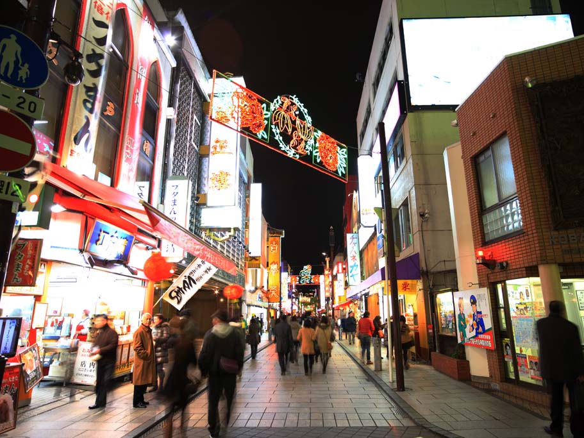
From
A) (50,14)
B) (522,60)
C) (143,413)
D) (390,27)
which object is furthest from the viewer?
(390,27)

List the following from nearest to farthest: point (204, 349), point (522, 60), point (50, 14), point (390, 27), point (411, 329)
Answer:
point (50, 14) < point (204, 349) < point (522, 60) < point (411, 329) < point (390, 27)

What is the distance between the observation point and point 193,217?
19536mm

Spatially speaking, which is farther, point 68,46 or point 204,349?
point 204,349

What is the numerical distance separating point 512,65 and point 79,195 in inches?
414

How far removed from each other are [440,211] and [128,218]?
1183cm

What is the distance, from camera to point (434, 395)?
882 centimetres

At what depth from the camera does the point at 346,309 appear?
49.6 meters

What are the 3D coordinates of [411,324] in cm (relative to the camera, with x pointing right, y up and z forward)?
(565, -498, 1788)

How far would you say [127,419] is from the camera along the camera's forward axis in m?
7.06

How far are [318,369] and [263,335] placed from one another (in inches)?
1051

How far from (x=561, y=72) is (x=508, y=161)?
7.15ft

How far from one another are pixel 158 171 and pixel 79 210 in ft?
19.2

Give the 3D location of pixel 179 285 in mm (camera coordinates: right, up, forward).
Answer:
(-2974, -1742, 10039)

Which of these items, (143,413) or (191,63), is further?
(191,63)

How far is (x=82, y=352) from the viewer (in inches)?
385

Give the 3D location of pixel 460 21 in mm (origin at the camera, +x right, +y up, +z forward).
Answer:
(8414, 9849, 18799)

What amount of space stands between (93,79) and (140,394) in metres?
8.30

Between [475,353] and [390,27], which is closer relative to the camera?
[475,353]

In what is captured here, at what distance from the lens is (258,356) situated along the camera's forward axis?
18.4 meters

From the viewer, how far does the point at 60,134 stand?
9529 mm

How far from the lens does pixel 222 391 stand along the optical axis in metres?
6.12

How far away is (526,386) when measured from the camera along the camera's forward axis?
8363 mm
